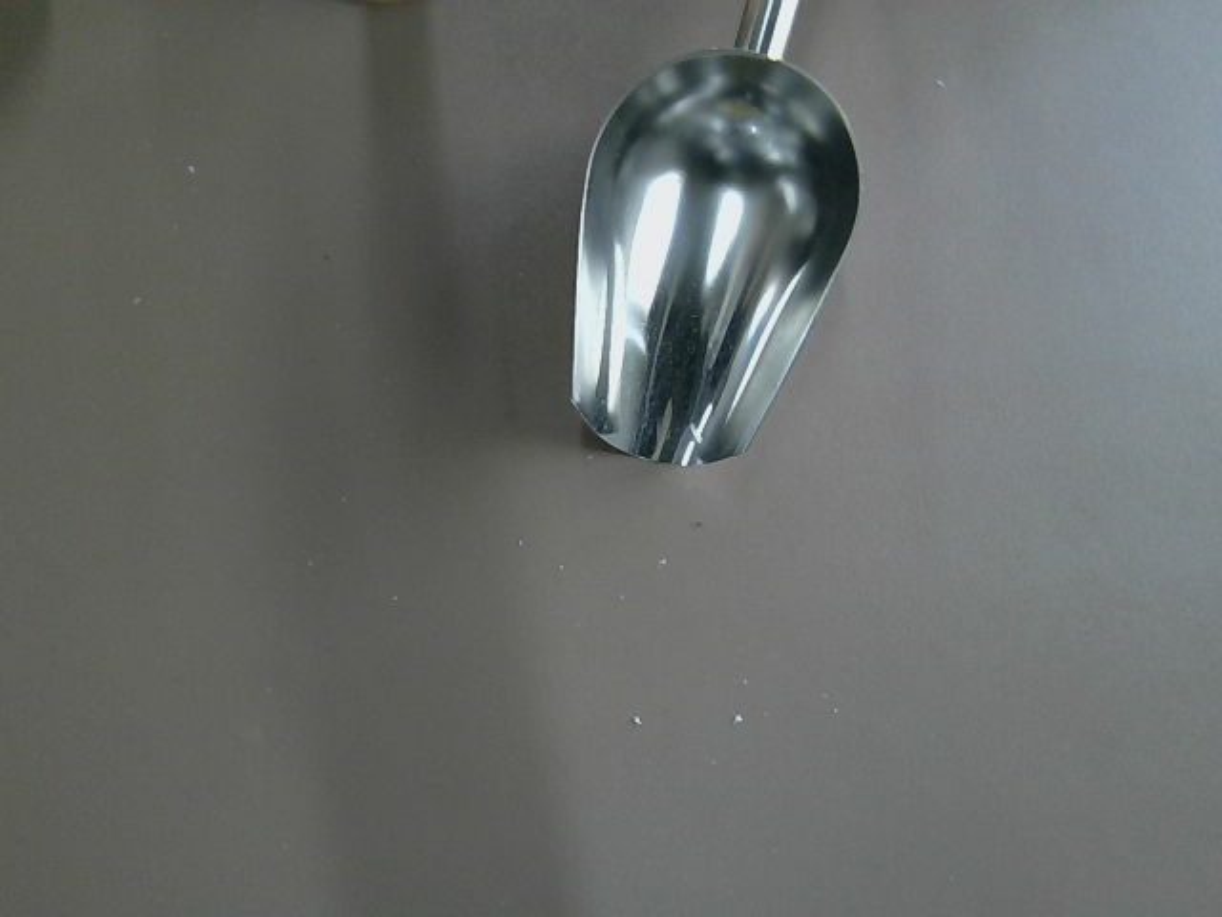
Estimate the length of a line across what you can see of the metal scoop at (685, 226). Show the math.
Actual size: about 9.6 cm
Opposite edges: (582, 213), (844, 246)
Size in the image = sqrt((844 - 582)^2 + (246 - 213)^2) = 264 px
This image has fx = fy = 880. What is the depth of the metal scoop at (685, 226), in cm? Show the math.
Distance = focal length * actual size / size in the image = 880 * 9.6 / 264 = 32.0 cm
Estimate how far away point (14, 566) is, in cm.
34.4
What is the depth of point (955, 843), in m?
0.340
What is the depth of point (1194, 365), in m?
0.343
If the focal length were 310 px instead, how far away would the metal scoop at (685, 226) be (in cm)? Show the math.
Distance = focal length * actual size / size in the image = 310 * 9.6 / 264 = 11.3 cm
